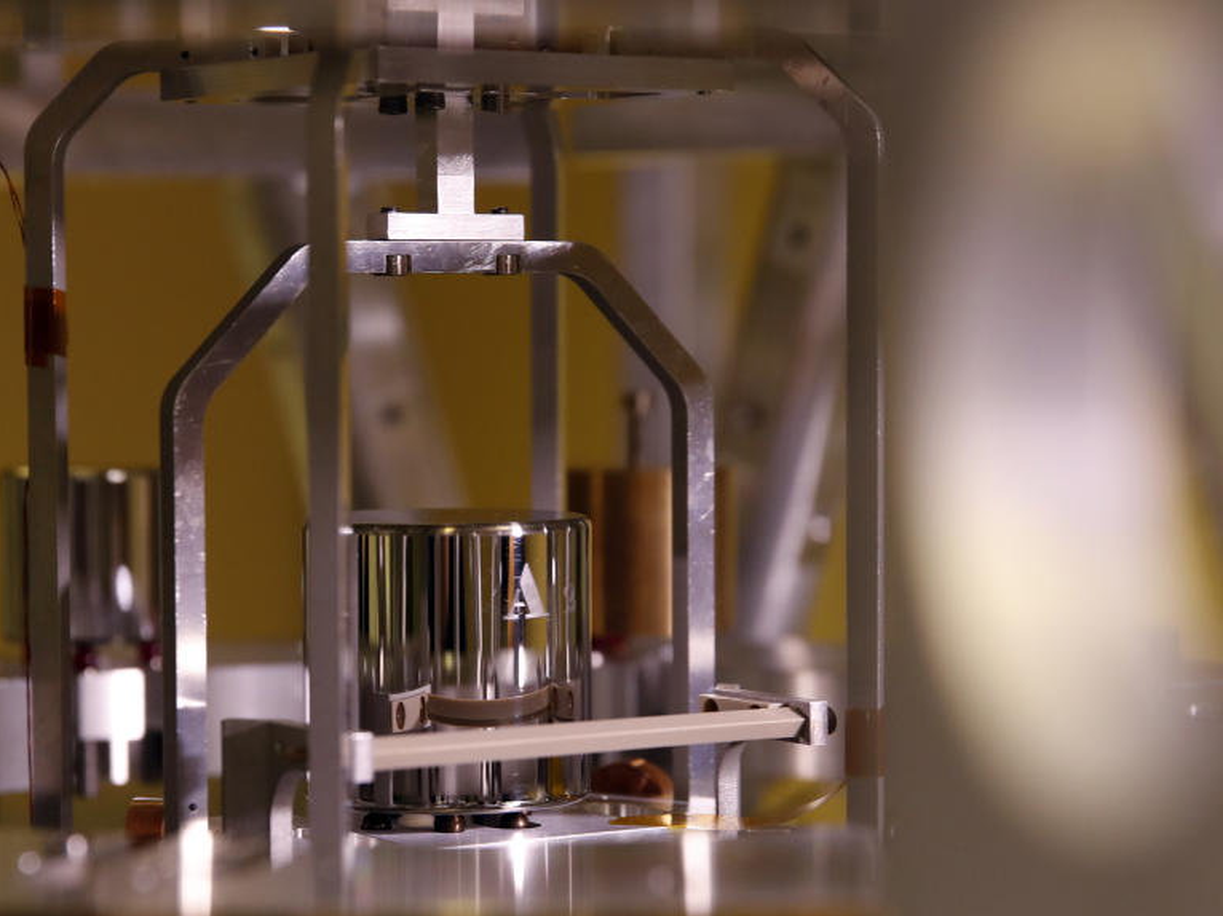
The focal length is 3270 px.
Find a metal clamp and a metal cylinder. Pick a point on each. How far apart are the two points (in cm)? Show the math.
Metal clamp: at (759, 699), depth ≈ 62.3 cm
Metal cylinder: at (471, 645), depth ≈ 59.7 cm
Offset in the image plane ≈ 5.6 cm
Depth offset = 62.3 - 59.7 = 2.6 cm
Distance = sqrt(offset in the image plane^2 + depth offset^2) = sqrt(5.6^2 + 2.6^2) = 6.2 cm
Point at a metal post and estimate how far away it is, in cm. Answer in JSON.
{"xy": [329, 477], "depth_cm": 54.9}
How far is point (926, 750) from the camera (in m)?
0.538
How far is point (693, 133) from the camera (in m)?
0.754
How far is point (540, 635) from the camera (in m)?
0.605
